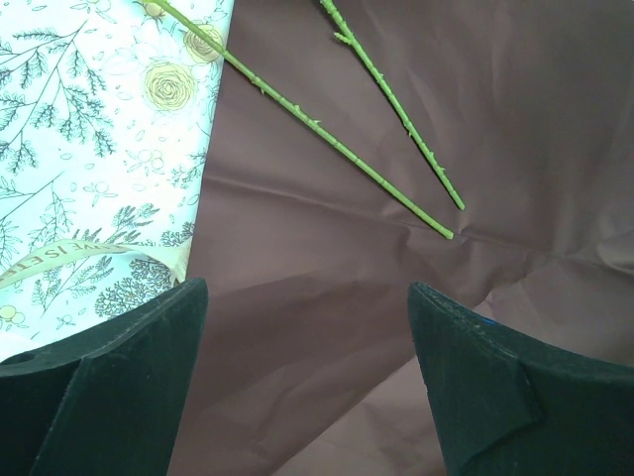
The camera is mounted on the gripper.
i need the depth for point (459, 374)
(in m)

0.098 m.

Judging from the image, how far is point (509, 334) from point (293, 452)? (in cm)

28.9 cm.

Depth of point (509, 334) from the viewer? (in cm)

9.3 cm.

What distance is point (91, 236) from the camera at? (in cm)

27.2 cm.

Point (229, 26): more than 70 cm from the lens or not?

No.

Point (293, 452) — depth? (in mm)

328 mm.

